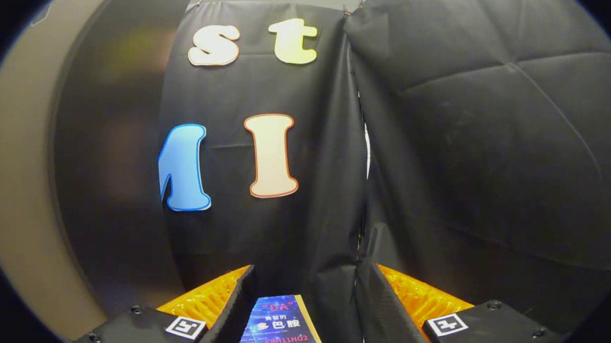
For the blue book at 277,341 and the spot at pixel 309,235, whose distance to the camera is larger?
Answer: The spot at pixel 309,235.
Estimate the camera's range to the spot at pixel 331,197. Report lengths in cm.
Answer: About 80.5 cm.
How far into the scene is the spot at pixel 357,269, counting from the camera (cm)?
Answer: About 76.0 cm.
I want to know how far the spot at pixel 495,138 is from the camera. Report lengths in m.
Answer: About 0.291 m.
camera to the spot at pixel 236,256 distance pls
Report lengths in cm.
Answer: About 72.7 cm.
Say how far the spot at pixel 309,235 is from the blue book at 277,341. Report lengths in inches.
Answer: About 20.2 in.
